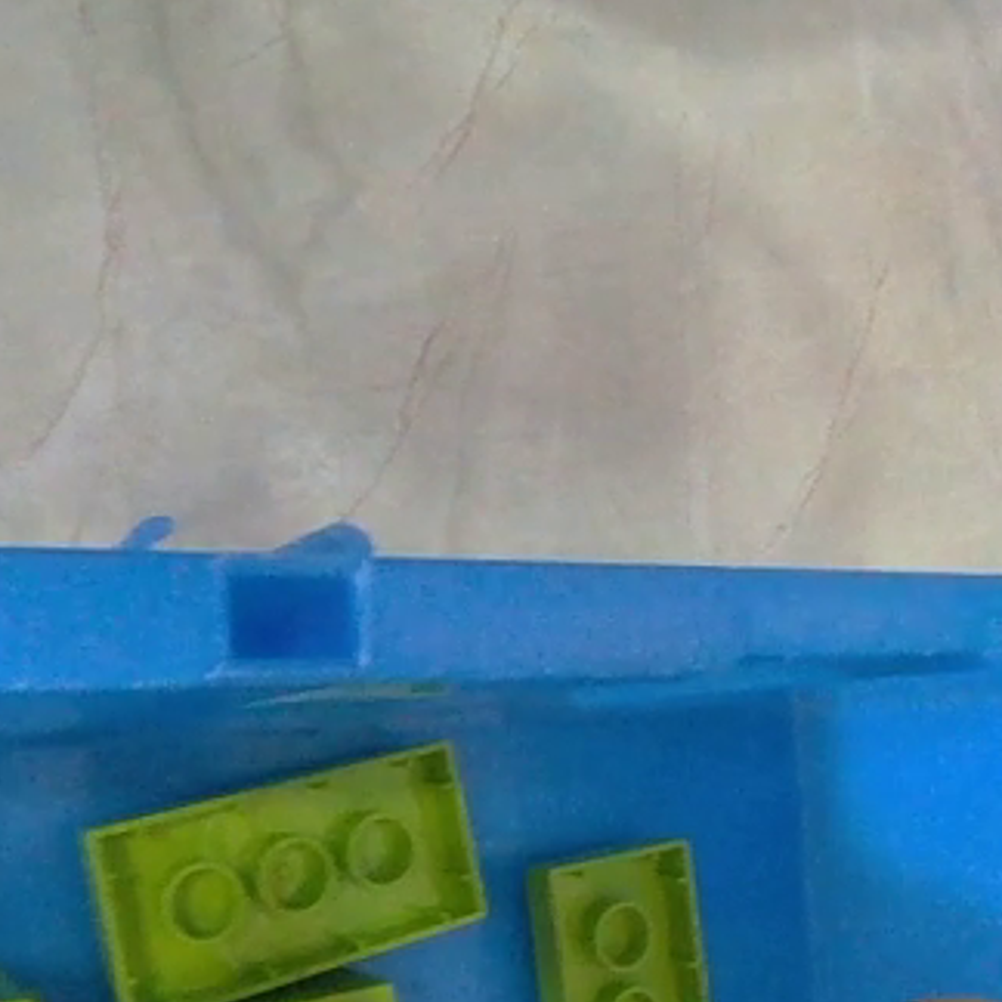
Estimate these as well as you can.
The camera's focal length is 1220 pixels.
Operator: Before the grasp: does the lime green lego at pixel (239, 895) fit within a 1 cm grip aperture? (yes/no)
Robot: no
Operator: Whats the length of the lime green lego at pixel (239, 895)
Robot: 6.4 cm
